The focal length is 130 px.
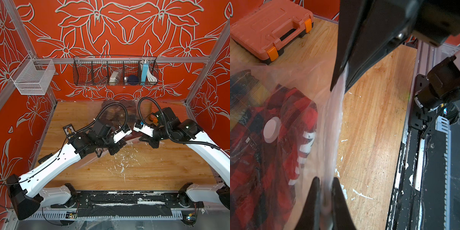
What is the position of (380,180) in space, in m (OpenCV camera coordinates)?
(0.084, 0.153, 0.344)

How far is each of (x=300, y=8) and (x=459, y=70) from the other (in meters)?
0.536

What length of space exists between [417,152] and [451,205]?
12.3 cm

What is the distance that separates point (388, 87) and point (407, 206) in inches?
12.34

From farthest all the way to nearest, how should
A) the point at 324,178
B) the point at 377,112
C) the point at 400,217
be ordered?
the point at 377,112
the point at 400,217
the point at 324,178

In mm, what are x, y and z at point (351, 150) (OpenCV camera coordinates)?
(16, 89, 361)

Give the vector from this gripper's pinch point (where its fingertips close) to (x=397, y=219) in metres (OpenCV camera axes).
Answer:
(0.129, 0.174, 0.224)

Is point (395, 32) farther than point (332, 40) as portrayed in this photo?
No

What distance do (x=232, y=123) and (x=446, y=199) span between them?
1.832 ft

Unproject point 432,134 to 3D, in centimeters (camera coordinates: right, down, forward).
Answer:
(24.7, 5.1, 41.6)

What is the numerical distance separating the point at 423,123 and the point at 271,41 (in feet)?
1.752

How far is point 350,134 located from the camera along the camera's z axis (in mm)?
378

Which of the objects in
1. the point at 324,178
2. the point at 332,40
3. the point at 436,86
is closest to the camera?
the point at 324,178

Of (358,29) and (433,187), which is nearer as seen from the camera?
(358,29)

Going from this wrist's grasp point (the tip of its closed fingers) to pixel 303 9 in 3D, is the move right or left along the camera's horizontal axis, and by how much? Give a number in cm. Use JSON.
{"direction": "left", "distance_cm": 14.7}

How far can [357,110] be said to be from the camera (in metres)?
0.410

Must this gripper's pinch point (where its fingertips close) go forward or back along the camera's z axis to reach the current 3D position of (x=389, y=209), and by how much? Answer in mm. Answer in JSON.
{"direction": "forward", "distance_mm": 231}

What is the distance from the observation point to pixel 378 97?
43.9cm

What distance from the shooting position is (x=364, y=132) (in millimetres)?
387

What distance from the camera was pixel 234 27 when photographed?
1.296ft

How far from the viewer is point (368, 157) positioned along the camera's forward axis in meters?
0.362

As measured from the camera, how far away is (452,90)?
1.102ft

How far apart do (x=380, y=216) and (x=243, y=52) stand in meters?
0.644

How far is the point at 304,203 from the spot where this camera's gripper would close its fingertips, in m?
0.027

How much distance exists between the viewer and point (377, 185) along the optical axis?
33.9cm

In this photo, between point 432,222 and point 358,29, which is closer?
point 358,29

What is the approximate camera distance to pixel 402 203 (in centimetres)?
33.4
